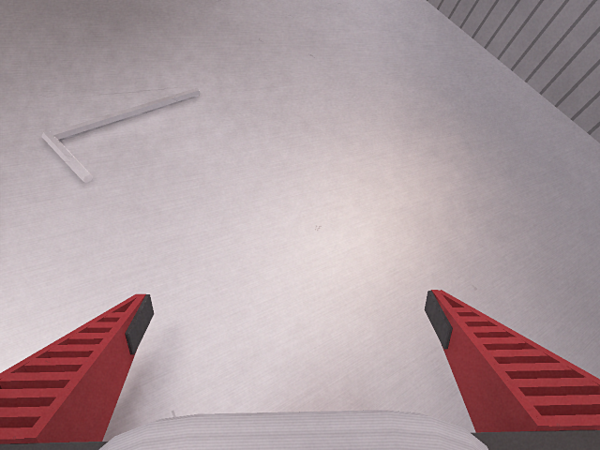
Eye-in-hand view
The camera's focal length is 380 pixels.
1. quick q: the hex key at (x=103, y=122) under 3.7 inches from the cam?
No.
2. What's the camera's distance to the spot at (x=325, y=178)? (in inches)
8.1 inches.
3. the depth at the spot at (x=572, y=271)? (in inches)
8.8 inches.
